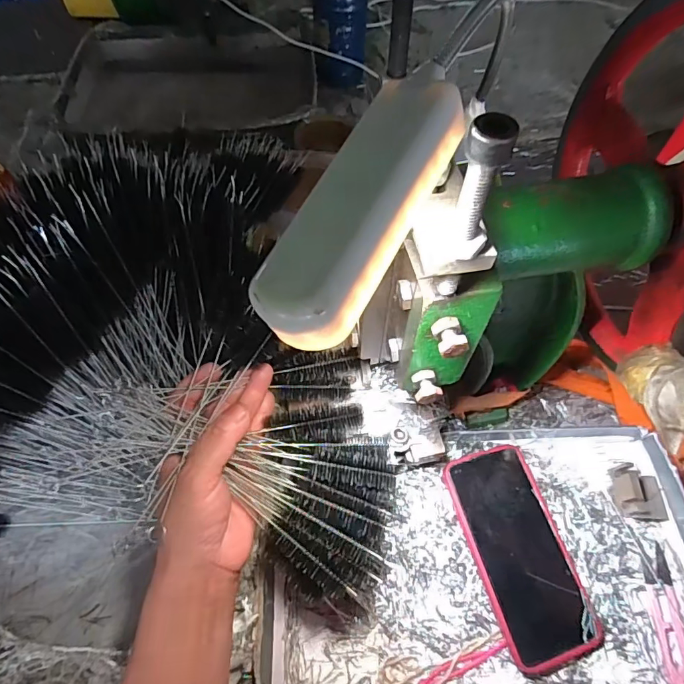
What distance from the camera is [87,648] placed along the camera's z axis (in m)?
0.356

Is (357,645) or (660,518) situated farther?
(660,518)

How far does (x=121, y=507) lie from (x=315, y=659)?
207 mm

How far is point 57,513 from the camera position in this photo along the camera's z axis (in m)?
0.412

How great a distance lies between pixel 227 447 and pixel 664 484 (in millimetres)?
388

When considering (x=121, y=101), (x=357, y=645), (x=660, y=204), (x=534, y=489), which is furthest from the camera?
(x=121, y=101)

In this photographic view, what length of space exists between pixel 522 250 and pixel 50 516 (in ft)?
1.453

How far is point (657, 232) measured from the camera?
26.6 cm

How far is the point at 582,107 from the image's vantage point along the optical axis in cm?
35.6

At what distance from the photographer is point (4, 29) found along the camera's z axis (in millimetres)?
855

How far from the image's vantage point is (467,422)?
44.8 centimetres

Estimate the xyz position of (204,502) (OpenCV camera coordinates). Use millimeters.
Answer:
(-84, 98, 282)

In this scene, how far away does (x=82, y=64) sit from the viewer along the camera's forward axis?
0.728m

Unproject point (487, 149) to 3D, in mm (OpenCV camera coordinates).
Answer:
(45, -59, 141)

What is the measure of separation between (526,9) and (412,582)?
39.66 inches

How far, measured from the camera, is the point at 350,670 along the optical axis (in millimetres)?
354

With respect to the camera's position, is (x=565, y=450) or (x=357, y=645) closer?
(x=357, y=645)

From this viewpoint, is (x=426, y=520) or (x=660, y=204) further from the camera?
(x=426, y=520)

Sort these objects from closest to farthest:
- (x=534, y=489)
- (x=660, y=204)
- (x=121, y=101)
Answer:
(x=660, y=204), (x=534, y=489), (x=121, y=101)

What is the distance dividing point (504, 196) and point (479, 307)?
77mm

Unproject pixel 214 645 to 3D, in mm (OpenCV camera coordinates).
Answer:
(-78, 185, 282)

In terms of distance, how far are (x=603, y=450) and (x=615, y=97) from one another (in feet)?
1.007

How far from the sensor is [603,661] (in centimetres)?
36.1
